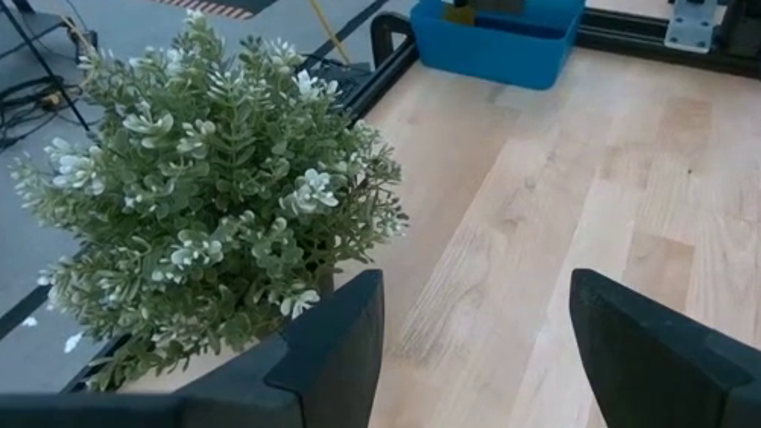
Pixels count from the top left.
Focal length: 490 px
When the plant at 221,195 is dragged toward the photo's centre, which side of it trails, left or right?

Left.

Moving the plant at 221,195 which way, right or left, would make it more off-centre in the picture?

Left.

